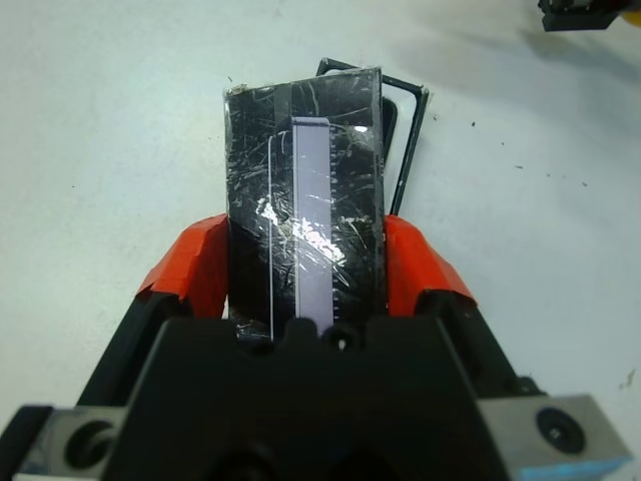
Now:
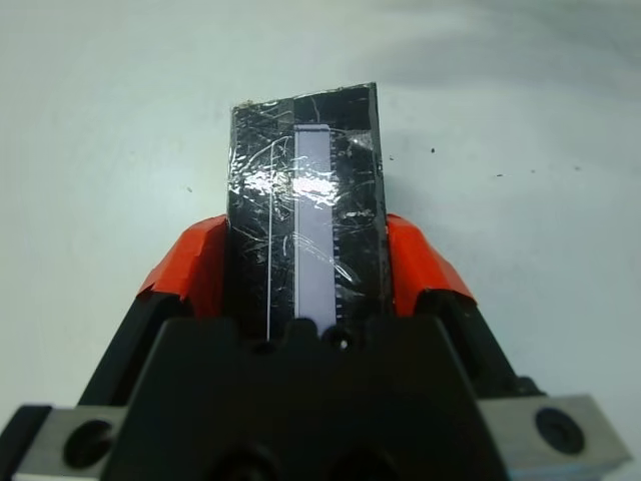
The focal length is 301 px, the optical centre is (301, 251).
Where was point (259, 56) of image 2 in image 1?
out of view
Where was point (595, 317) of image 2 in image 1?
[540, 321]
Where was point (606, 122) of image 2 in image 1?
[604, 167]
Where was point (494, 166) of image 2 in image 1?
[504, 175]
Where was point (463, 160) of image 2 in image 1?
[480, 161]
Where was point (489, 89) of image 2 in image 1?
[522, 104]
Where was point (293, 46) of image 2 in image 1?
out of view
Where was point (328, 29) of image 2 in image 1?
out of view
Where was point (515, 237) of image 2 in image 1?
[500, 240]
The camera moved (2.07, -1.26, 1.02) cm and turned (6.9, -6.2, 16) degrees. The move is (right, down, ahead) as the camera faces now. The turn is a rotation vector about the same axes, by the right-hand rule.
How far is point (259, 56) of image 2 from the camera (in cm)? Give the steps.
In image 1: out of view, so can't triangulate
Estimated depth ≈ 18.3 cm
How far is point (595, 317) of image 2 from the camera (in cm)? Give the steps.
In image 1: (540, 321)
Lens distortion: small
Without the rotation = (540, 321) rotated by (-6.9, 6.2, -16) degrees = (622, 286)
Shift in y = 286 - 317 = -31 px
Pixels from centre = 286 - 251 = 35 px
Depth = (focal length × move down - pixels from centre × move ahead) / shift = (301 × (-1.26) - 35 × 1.02) / (-31) = (-379.26 - 35.7) / (-31) = -414.96 / (-31) = 13.4 cm
